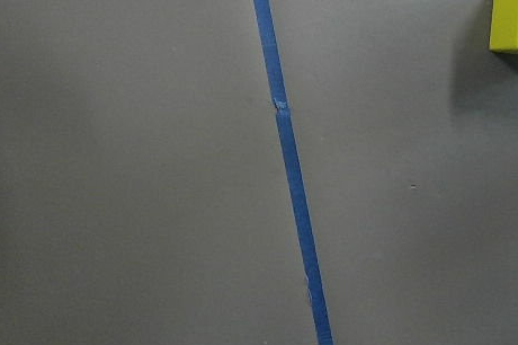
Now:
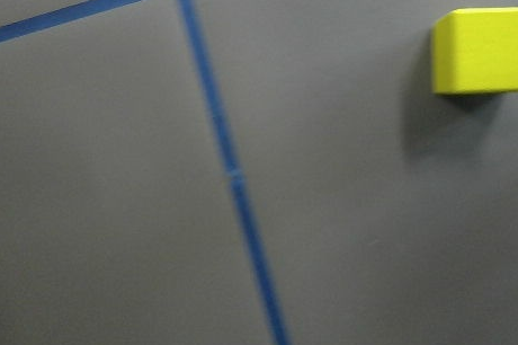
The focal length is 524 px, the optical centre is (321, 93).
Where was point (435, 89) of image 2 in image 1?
[492, 45]
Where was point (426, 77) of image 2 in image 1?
[483, 32]
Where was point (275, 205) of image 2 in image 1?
[316, 144]
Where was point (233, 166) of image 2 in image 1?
[280, 98]
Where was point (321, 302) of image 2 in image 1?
[351, 244]
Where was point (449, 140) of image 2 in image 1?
[497, 99]
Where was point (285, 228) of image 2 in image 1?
[324, 167]
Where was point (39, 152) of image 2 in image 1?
[86, 64]
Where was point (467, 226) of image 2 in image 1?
[504, 185]
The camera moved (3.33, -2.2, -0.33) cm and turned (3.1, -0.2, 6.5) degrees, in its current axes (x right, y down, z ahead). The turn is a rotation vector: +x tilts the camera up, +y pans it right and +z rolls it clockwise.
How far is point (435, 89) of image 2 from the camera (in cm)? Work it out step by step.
In image 1: (492, 45)
Lens distortion: small
Without the rotation = (492, 45) rotated by (-3.1, 0.2, -6.5) degrees = (488, 54)
Disparity in x = 488 − 435 = 53 px
Pixels from centre = 488 − 321 = 167 px
Depth = (focal length × move right − pixels from centre × move ahead) / disparity = (524 × 3.33 − 167 × (-0.33)) / 53 = (1744.92 − (-55.11)) / 53 = 1800.03 / 53 = 34.0 cm
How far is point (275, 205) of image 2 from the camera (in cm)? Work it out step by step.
In image 1: (316, 144)
Lens distortion: small
Without the rotation = (316, 144) rotated by (-3.1, 0.2, -6.5) degrees = (325, 173)
Disparity in x = 325 − 275 = 50 px
Pixels from centre = 325 − 321 = 4 px
Depth = (focal length × move right − pixels from centre × move ahead) / disparity = (524 × 3.33 − 4 × (-0.33)) / 50 = (1744.92 − (-1.32)) / 50 = 1746.24 / 50 = 34.9 cm
